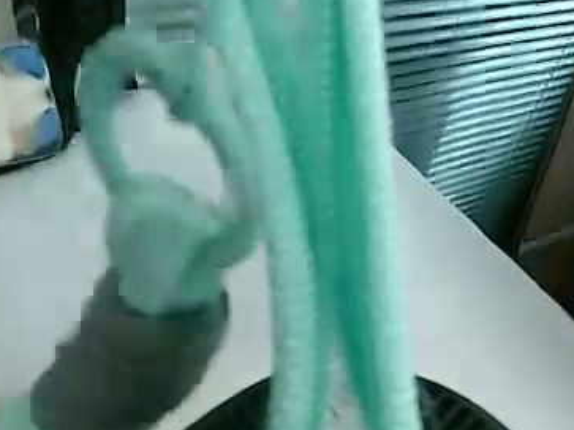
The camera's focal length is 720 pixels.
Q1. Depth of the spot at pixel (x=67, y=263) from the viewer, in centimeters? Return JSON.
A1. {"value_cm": 46.4}

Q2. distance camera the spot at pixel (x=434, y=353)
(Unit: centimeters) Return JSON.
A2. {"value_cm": 48.7}

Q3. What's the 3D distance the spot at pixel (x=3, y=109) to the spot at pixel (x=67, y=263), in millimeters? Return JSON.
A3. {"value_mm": 99}

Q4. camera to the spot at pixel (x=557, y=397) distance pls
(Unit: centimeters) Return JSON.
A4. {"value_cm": 47.2}

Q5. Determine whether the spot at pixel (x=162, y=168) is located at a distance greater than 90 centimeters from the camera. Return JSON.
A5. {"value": false}

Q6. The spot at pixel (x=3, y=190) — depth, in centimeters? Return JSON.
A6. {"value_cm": 49.1}

